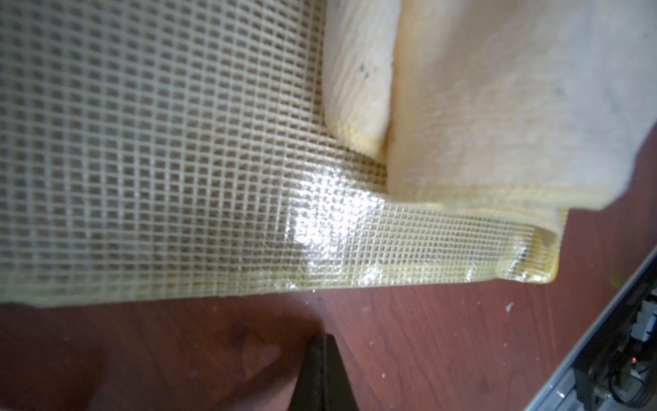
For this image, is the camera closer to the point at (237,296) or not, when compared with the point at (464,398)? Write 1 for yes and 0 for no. 1
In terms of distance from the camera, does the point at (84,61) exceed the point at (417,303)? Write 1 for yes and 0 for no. 0
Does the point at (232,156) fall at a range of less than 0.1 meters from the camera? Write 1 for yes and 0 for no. 1
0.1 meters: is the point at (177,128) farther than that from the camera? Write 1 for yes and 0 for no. 0
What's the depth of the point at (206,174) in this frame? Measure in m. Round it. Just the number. 0.07
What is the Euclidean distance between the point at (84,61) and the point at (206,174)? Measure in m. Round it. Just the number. 0.03
